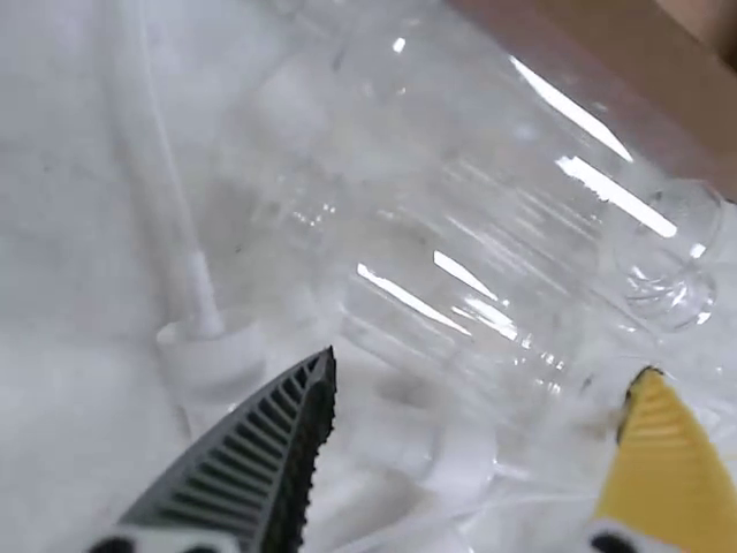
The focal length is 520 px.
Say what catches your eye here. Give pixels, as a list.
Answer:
- white cap (420, 444)

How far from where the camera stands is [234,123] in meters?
0.138

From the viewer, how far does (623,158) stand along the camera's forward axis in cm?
16.6

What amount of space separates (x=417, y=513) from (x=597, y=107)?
141mm

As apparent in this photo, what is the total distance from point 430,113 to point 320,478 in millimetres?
114

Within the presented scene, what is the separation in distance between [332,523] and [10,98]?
145 millimetres

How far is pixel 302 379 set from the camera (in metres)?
0.115

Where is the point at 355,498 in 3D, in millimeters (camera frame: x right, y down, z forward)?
(-5, 69, 164)

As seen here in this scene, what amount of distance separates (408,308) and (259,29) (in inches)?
3.42

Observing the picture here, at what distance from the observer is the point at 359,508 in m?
0.165

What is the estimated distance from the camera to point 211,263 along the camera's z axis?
14.1 centimetres

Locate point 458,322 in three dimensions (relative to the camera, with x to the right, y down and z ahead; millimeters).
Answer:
(28, 14, 162)

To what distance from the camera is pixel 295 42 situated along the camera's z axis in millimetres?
138

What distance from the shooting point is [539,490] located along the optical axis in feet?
0.590

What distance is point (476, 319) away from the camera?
0.164 meters
